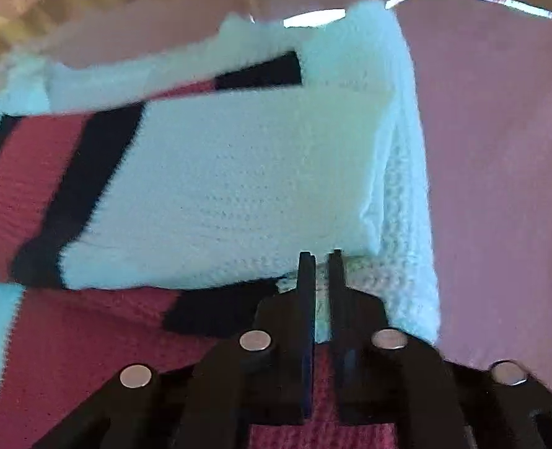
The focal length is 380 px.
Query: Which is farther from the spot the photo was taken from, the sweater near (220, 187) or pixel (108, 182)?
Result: Pixel (108, 182)
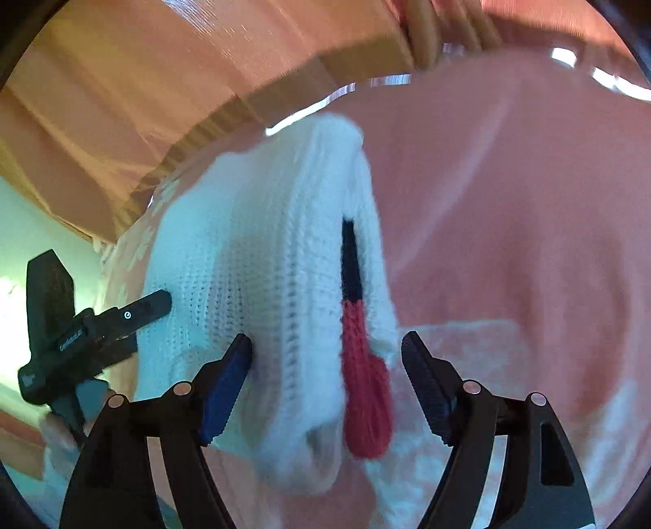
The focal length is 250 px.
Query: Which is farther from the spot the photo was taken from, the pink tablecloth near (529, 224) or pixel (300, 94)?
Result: Pixel (300, 94)
